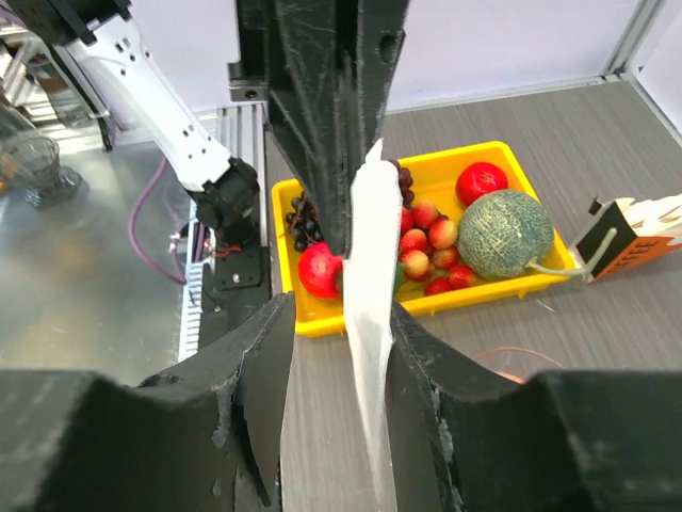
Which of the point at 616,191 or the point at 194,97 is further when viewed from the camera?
the point at 194,97

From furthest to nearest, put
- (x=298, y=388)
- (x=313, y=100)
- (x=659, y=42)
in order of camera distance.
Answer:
1. (x=659, y=42)
2. (x=298, y=388)
3. (x=313, y=100)

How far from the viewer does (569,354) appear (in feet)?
1.737

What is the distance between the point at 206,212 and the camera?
0.550 m

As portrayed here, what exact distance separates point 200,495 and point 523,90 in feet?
3.166

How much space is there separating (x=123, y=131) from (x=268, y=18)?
2.568 feet

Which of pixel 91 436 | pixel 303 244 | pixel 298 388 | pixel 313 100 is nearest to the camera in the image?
pixel 91 436

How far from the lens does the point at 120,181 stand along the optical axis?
29.32 inches

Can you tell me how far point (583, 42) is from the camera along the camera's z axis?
2.624ft

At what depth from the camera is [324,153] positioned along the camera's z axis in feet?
0.539

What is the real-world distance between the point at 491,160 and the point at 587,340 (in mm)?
295

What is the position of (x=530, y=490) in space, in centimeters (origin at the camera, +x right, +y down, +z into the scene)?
(1.8, 2.2, 3.9)

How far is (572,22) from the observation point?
2.503 feet

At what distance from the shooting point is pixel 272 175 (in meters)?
0.729

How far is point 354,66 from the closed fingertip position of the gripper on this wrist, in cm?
9.0

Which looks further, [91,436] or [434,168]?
[434,168]

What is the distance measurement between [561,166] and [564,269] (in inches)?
9.83

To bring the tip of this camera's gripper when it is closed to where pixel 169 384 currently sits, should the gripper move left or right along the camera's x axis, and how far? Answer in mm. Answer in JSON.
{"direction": "left", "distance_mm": 26}

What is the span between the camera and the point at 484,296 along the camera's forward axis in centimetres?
52.3

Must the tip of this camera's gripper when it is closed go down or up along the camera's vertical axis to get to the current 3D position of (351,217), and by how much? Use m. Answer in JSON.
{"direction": "up", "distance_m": 0.034}

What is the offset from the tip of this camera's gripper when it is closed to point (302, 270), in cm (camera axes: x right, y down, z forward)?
(-5.1, 0.2, 40.6)

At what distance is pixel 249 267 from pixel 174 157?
0.193 meters

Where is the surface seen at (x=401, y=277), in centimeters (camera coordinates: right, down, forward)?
(7.2, 2.7, 51.2)

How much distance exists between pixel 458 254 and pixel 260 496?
51.6cm

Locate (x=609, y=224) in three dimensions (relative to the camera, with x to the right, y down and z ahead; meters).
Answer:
(0.327, -0.038, 0.508)

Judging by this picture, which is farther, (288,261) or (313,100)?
(288,261)

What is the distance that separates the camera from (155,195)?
721mm
